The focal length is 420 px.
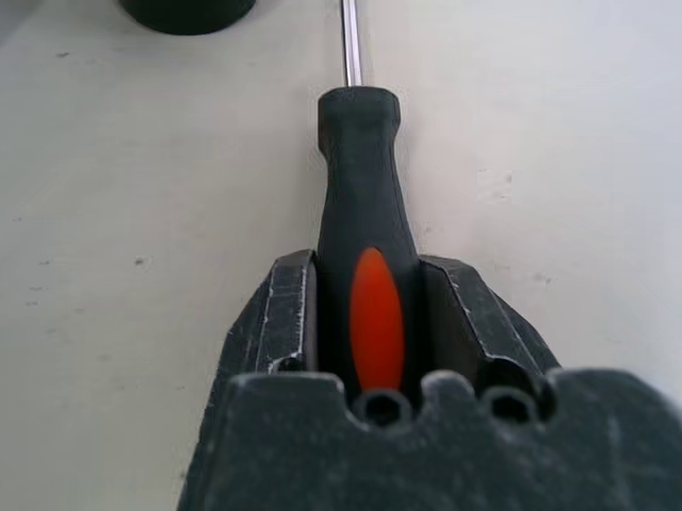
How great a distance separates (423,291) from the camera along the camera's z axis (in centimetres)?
9.5

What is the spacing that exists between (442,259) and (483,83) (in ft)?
0.201

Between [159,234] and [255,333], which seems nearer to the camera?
[255,333]

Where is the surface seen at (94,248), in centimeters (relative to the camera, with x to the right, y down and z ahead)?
(-6.0, -0.1, 10.2)

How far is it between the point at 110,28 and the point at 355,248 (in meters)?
0.100

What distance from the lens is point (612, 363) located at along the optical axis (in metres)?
0.102

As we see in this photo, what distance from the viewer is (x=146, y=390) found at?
3.60 inches

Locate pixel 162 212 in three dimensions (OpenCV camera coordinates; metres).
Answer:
(-0.044, -0.010, 0.106)

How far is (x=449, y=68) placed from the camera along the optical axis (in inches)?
4.96

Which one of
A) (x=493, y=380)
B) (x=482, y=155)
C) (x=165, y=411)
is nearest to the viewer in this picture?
(x=493, y=380)

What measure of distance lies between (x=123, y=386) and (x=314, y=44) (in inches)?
4.11

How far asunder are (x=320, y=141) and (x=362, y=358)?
0.192ft

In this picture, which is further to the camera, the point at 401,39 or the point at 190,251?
the point at 401,39

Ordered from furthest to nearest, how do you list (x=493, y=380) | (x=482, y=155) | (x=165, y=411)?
(x=482, y=155) > (x=165, y=411) > (x=493, y=380)

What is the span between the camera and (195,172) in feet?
0.359

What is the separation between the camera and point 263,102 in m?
0.116

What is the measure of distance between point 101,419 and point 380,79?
11.1 centimetres

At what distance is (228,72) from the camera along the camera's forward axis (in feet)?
0.394

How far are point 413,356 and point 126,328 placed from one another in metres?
0.065

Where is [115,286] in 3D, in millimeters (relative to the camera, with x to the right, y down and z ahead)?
(-53, 9, 100)

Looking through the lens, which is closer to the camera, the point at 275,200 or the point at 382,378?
the point at 382,378

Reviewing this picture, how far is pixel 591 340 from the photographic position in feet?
0.338

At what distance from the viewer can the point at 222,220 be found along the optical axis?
0.341 feet
